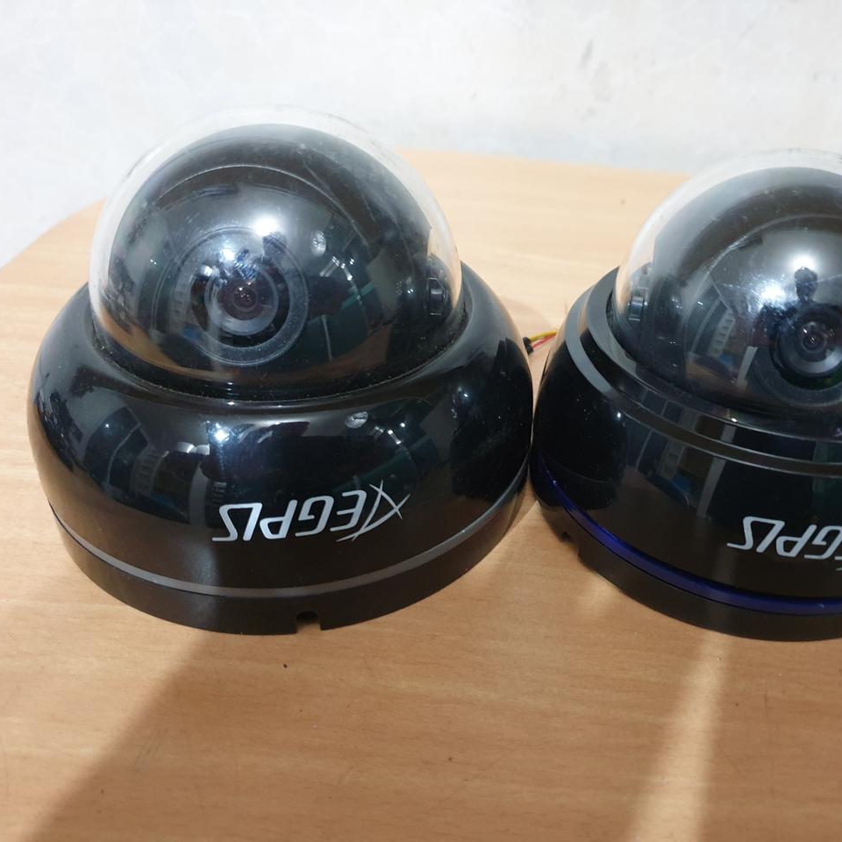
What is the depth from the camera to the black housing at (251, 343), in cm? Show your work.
Edges: (284, 114), (284, 635)
True span across the view ≈ 11.9 cm
Span in the image = 635 - 114 = 521 px
Focal length ≈ 840 px
Distance = focal length * true span / span in the image = 840 * 11.9 / 521 = 19.2 cm
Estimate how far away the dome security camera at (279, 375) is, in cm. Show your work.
Edges: (279, 111), (279, 632)
True span across the view ≈ 11.9 cm
Span in the image = 632 - 111 = 521 px
Distance = focal length * true span / span in the image = 840 * 11.9 / 521 = 19.2 cm
